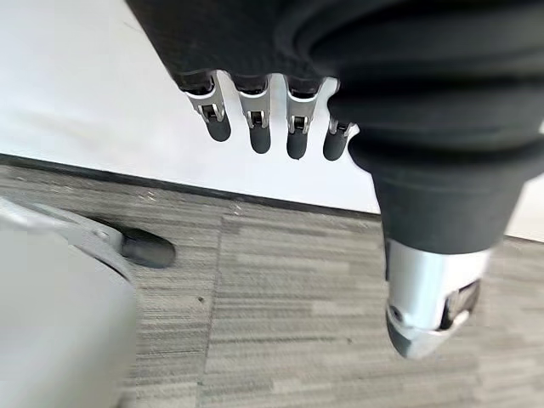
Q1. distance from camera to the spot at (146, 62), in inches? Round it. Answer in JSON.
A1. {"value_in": 7}

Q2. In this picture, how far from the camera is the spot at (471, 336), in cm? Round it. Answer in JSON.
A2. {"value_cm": 85}

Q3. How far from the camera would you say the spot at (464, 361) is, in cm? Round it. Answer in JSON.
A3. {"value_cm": 84}

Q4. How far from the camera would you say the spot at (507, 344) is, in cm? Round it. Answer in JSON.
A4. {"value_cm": 91}

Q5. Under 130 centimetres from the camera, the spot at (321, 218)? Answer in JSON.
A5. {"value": true}

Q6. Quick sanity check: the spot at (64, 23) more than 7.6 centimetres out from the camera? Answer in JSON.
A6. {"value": true}

